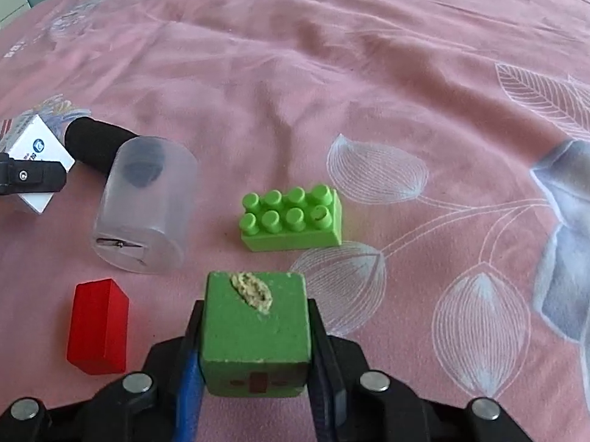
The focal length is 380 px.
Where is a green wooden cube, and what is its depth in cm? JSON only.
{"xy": [255, 329], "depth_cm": 9.6}
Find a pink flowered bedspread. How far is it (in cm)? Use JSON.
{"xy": [380, 37], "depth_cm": 26.9}
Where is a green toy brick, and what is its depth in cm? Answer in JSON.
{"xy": [292, 220], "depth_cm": 15.5}
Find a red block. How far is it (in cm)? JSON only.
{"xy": [98, 326], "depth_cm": 14.6}
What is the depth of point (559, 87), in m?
0.187
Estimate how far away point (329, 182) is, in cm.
18.7
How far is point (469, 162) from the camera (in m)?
0.171
